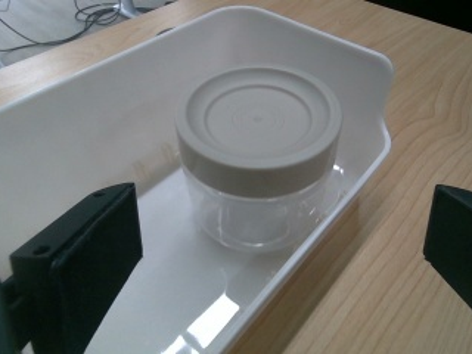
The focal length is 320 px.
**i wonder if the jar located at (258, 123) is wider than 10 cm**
No.

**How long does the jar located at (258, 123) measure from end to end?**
~10.7 cm.

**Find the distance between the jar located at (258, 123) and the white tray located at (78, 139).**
~10.9 cm.

